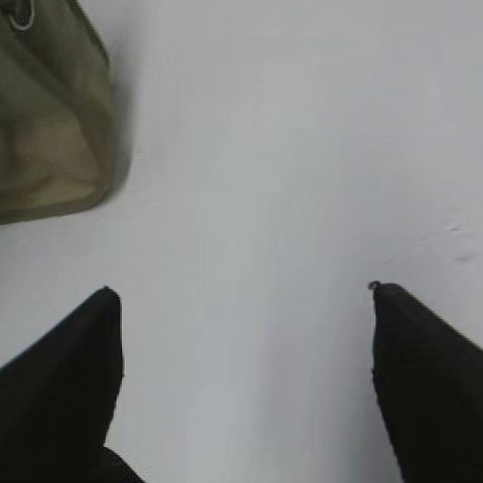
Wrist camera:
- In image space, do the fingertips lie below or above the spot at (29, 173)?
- Below.
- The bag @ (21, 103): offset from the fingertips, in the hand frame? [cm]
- 15.0 cm to the left / 0.7 cm up / 24.9 cm forward.
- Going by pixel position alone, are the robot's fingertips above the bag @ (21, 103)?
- No.
